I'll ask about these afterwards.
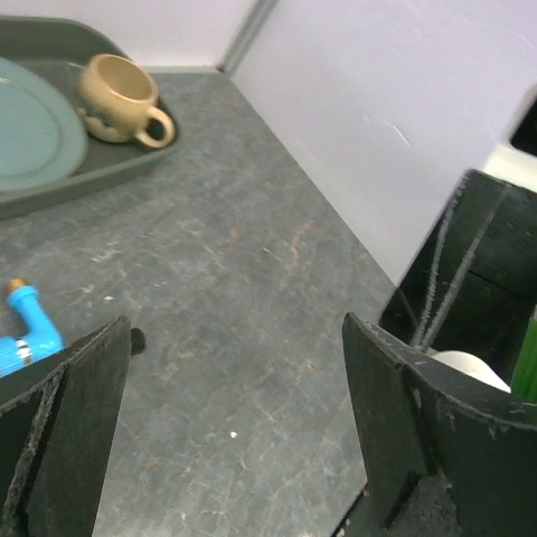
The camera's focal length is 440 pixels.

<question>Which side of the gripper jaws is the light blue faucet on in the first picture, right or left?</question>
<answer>left</answer>
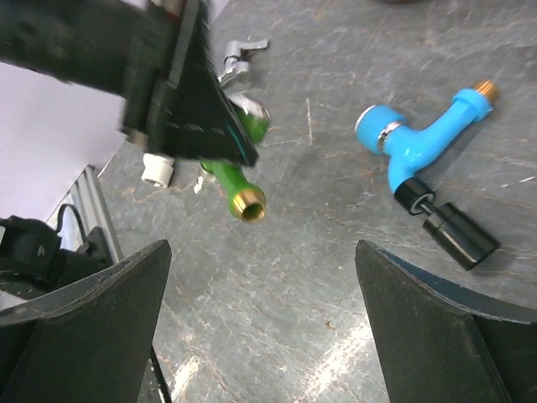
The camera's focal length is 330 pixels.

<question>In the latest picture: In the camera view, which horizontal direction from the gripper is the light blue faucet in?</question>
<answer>right</answer>
